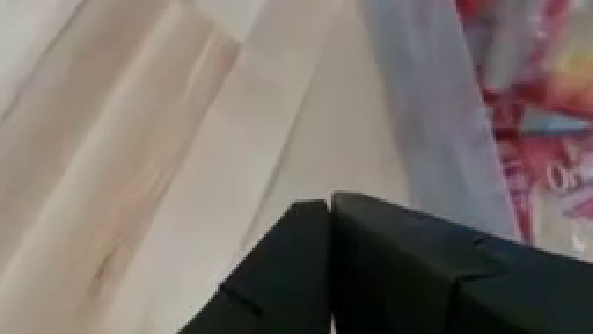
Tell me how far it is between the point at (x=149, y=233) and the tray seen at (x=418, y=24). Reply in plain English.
Just about 8.2 in.

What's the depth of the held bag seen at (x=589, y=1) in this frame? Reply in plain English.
I'd say 15.4 in.

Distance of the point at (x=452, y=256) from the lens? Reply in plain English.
Maybe 3.0 in.

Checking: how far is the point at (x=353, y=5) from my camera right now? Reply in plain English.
Approximately 18.0 in.

